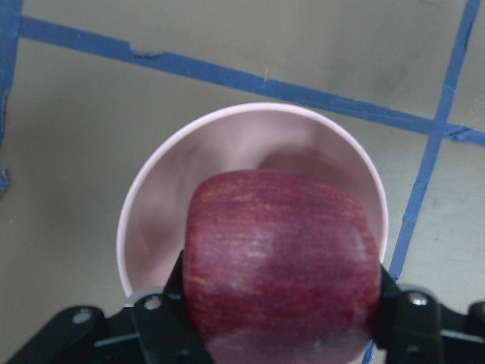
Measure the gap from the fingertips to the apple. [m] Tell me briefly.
Around 0.043 meters, I'd say.

